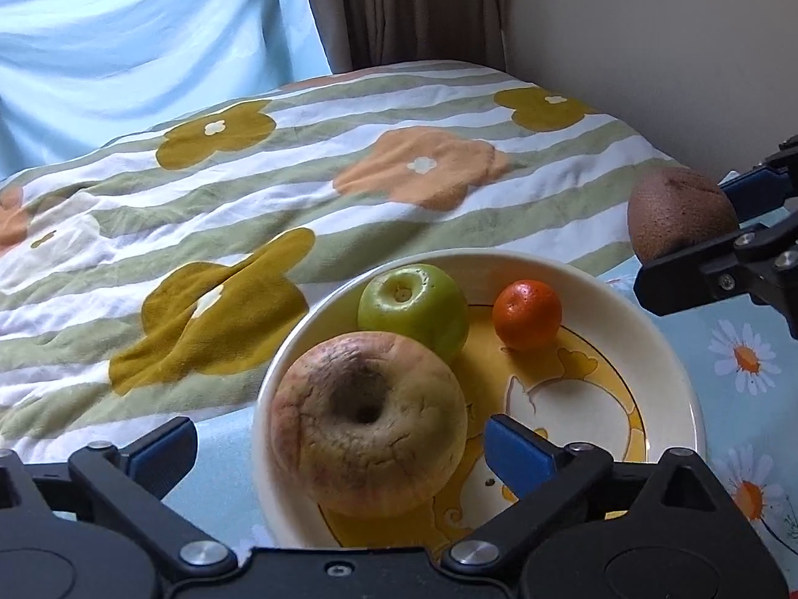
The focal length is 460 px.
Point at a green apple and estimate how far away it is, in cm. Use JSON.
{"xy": [411, 312], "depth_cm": 19.8}
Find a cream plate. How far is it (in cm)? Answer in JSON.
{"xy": [672, 358], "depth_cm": 17.7}
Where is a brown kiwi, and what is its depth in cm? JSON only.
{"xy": [679, 213], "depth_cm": 12.0}
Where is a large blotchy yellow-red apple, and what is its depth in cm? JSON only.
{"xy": [368, 422], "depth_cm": 15.3}
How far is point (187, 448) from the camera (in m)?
0.13
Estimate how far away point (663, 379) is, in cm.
17.8
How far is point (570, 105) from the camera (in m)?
0.80
